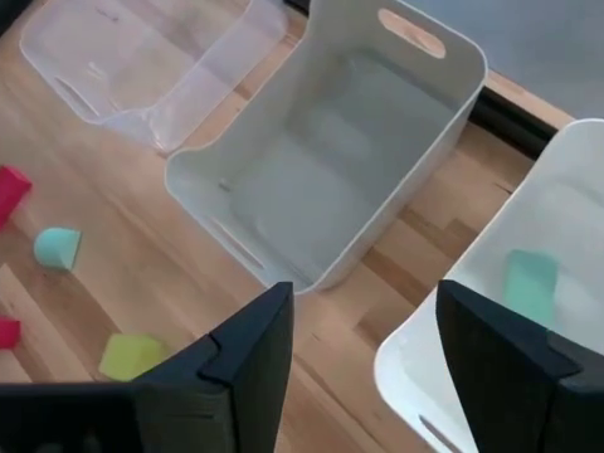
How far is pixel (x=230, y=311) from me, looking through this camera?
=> 33.8 cm
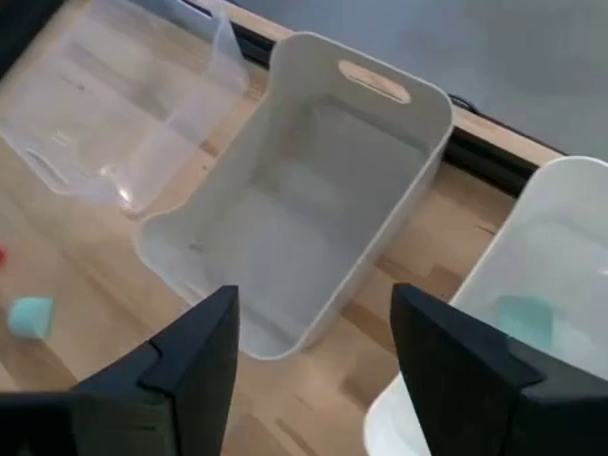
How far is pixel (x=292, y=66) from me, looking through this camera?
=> 32.5 cm
